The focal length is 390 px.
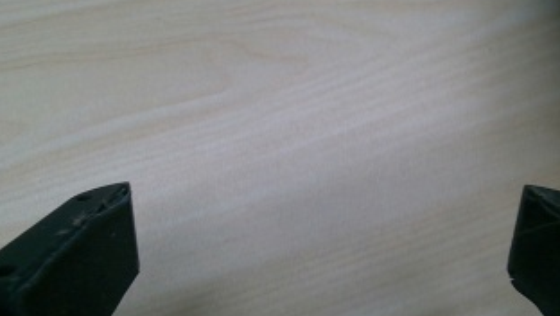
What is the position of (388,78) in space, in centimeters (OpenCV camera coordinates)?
(4.1, -3.0, 14.8)

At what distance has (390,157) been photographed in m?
0.131

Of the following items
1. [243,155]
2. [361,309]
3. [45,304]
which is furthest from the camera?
[243,155]

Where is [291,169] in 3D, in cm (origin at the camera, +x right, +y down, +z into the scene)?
(0.4, 0.4, 12.8)

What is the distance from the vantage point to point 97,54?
151 millimetres

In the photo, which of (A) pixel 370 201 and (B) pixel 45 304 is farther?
(A) pixel 370 201

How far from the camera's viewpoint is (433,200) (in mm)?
123

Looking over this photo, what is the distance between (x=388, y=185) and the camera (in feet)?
0.412

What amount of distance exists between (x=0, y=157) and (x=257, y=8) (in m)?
0.110

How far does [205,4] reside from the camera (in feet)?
0.545

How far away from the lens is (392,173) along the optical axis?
0.128 m

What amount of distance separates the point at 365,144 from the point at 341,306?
0.178 feet

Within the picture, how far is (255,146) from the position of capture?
13.3 cm

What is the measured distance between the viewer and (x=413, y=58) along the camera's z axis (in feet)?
0.501

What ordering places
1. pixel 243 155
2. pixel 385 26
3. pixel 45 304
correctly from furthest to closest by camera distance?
pixel 385 26 > pixel 243 155 > pixel 45 304

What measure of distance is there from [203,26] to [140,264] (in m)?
0.097

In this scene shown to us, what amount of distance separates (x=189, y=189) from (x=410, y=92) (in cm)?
8.7

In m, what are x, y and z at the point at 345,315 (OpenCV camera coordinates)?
(0.018, 0.044, 0.106)

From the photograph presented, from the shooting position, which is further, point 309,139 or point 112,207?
point 309,139

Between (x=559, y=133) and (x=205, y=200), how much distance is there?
12.5cm

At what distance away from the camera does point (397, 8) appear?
0.547 ft

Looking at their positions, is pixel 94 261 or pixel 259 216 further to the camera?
pixel 259 216

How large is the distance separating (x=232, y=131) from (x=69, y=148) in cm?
5.5
